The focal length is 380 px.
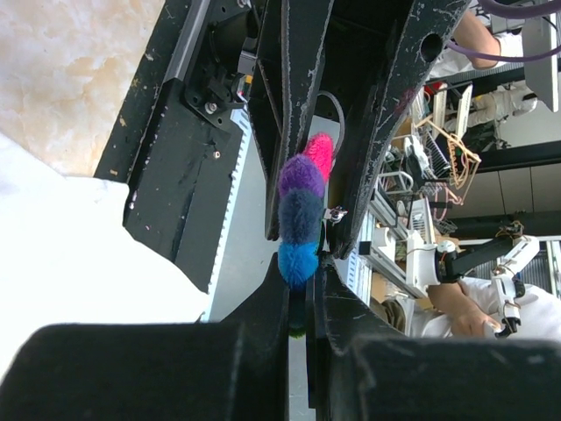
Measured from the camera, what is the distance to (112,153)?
0.365m

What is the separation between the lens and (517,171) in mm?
3882

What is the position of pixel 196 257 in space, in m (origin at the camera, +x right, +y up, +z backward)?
(-0.088, -0.050, -0.408)

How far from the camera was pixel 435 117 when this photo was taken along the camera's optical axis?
331.0 centimetres

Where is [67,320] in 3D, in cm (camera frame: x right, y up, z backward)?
(-15.8, -8.2, -29.0)

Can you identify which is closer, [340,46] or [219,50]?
[340,46]

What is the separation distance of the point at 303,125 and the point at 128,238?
0.224 m

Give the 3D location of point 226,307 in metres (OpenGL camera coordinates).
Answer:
(-0.013, -0.023, -0.092)

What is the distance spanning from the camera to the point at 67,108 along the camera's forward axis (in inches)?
12.48

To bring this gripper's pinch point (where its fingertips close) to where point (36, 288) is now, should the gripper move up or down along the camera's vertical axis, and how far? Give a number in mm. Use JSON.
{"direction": "down", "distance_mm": 35}

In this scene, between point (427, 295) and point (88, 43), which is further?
point (427, 295)

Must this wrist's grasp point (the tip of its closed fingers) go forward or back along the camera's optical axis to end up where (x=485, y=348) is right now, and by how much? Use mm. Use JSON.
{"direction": "back", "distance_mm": 116}

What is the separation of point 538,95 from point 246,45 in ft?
2.774

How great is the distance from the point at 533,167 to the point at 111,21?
14.602 feet

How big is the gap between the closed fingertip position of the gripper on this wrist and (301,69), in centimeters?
7.1

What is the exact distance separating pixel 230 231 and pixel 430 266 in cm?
71.1

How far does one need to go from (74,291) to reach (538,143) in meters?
4.560

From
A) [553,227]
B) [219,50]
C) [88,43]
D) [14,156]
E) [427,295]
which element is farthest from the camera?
[553,227]

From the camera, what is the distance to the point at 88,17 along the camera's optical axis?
338 mm

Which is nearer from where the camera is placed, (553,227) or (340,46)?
(340,46)

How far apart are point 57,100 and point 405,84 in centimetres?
28.7

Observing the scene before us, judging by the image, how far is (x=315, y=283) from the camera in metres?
0.118

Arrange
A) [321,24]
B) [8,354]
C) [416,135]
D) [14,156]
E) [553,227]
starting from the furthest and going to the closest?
[553,227], [416,135], [14,156], [321,24], [8,354]

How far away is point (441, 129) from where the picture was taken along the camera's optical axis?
10.298ft

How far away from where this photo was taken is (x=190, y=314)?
37.6cm

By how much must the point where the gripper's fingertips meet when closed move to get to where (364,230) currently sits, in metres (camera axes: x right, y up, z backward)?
(0.170, -0.023, -0.652)

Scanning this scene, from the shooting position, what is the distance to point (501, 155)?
12.773ft
